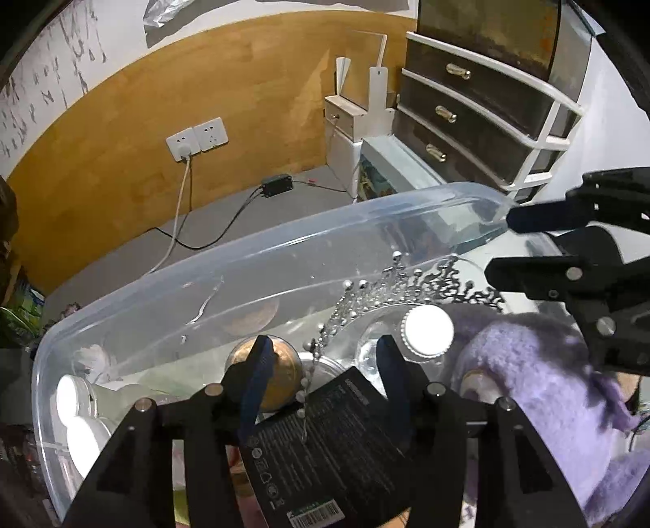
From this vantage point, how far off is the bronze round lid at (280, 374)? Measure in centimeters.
I'd estimate 15.5 centimeters.
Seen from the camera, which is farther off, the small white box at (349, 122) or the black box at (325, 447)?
the small white box
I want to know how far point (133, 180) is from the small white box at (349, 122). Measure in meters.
I'd say 0.641 meters.
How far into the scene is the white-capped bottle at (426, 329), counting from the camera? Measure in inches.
About 4.9 inches from the camera.
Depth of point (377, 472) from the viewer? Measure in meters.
The depth is 0.097 meters.
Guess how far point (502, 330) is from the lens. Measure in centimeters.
I'd say 9.0 centimeters.
